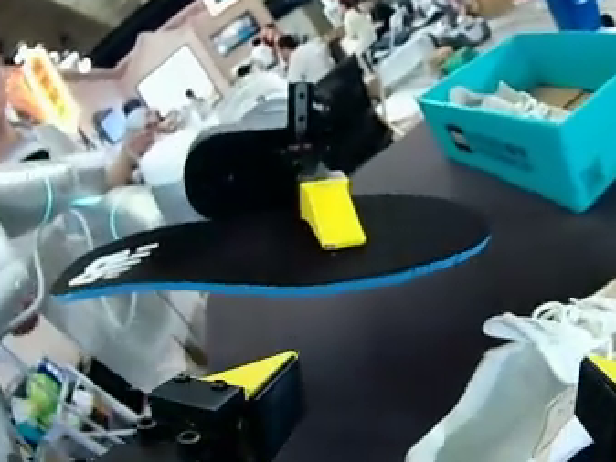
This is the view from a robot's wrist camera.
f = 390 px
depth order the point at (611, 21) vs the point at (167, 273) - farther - The point at (611, 21)
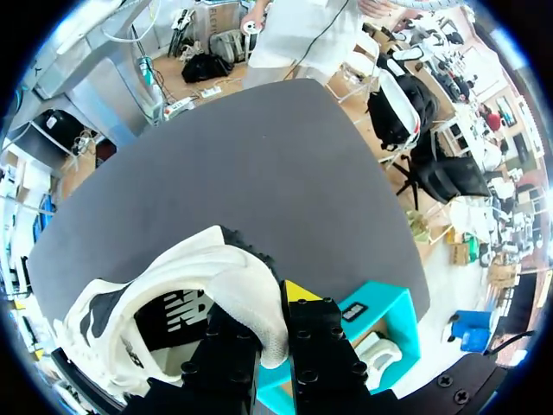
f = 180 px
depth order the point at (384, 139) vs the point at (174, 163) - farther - The point at (384, 139)
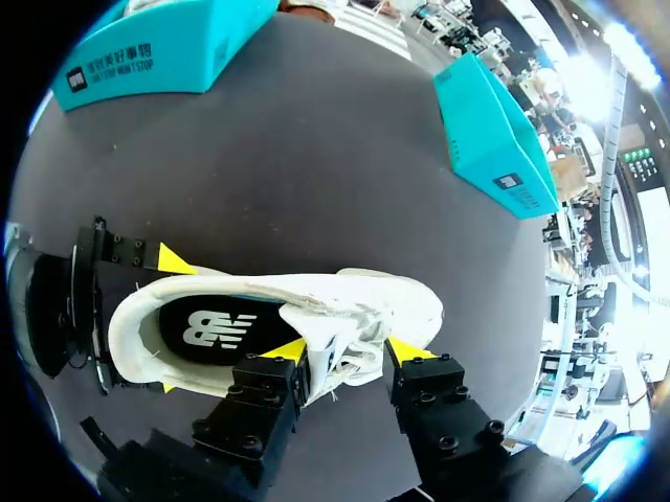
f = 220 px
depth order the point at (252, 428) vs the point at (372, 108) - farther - The point at (372, 108)
